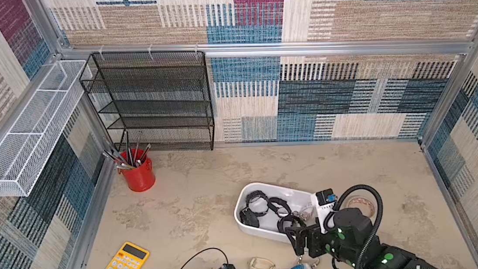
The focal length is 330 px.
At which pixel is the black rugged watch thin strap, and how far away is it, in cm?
(257, 202), 106.8 cm
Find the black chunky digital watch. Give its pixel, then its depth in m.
(247, 217), 0.962 m
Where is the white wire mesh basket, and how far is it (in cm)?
(32, 136), 78.0 cm
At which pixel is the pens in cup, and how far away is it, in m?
(127, 160), 1.068 m
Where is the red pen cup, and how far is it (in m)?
(141, 178), 1.103 m
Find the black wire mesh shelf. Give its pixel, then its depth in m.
(156, 100), 1.121 m
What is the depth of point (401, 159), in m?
1.193
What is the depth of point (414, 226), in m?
1.016
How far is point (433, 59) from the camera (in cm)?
101.6
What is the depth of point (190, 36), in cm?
94.1
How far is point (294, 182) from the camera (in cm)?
112.4
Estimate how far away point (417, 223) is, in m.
1.020
